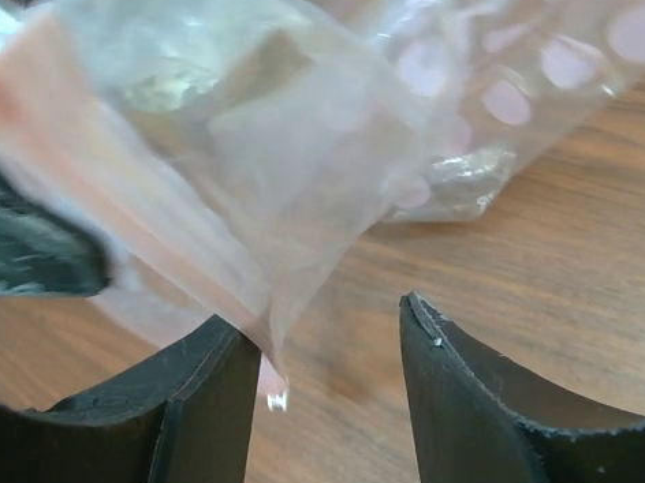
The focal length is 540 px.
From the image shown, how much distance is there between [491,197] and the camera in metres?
0.300

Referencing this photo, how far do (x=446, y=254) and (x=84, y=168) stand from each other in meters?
0.237

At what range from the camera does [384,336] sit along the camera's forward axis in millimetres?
308

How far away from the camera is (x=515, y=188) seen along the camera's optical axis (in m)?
0.301

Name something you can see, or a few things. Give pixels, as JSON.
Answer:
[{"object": "bag", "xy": [336, 81]}]

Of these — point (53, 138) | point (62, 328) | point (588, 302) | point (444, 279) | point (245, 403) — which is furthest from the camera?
point (62, 328)

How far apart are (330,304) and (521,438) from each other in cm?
27.4

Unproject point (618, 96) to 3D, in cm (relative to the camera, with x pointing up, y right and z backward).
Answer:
(8.0, 16.4, -29.1)

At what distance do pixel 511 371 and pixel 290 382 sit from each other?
24.9cm

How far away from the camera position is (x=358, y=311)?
319 mm

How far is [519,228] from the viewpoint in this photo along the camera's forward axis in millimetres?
293

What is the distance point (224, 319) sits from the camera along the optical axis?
0.120m

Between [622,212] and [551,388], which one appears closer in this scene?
[551,388]

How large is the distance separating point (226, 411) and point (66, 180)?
0.174 ft

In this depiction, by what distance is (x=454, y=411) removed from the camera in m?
0.086

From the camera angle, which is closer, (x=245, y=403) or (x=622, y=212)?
(x=245, y=403)

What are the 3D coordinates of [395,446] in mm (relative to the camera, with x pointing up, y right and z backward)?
(-110, 39, -287)

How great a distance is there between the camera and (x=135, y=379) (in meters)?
0.086
